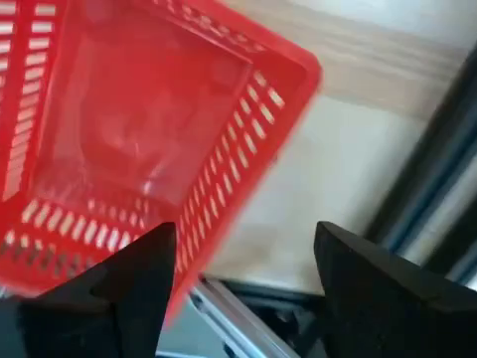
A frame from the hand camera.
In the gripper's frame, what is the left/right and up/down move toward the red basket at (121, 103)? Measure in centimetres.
Left 6.1 cm, up 3.3 cm

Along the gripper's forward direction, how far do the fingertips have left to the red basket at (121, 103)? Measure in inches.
3.3 in

